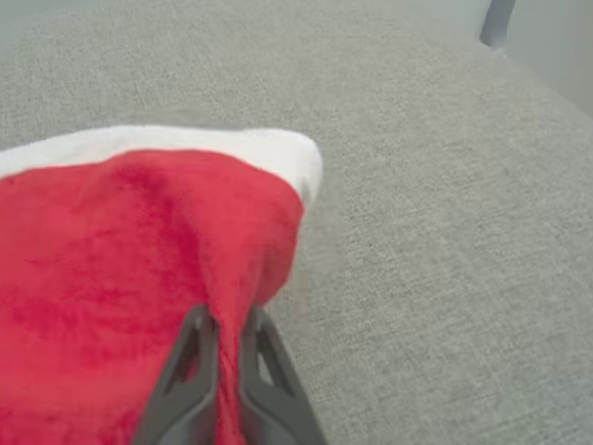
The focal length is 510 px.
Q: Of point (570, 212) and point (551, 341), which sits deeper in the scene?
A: point (570, 212)
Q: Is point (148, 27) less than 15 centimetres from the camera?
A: no
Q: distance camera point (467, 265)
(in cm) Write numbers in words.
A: twenty centimetres
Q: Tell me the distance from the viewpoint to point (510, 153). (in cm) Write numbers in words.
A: twenty-five centimetres
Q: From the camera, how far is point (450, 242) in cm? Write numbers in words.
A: twenty centimetres
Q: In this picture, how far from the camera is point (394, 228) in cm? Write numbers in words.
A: twenty-one centimetres
